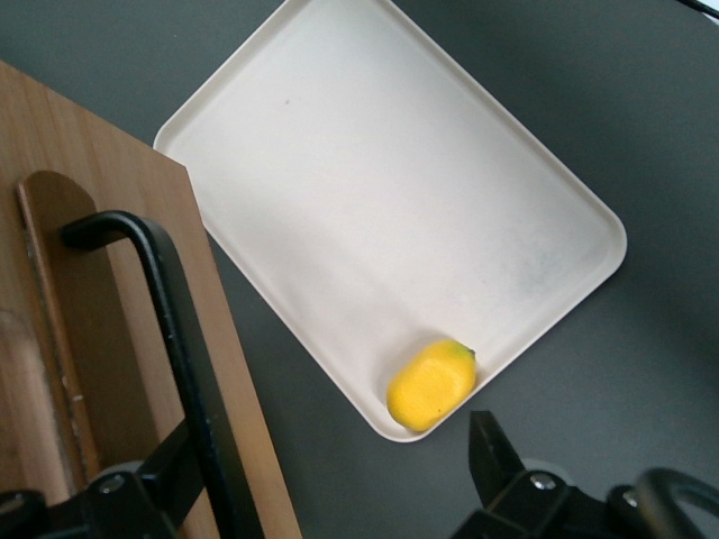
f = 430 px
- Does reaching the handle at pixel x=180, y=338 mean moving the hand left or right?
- Left!
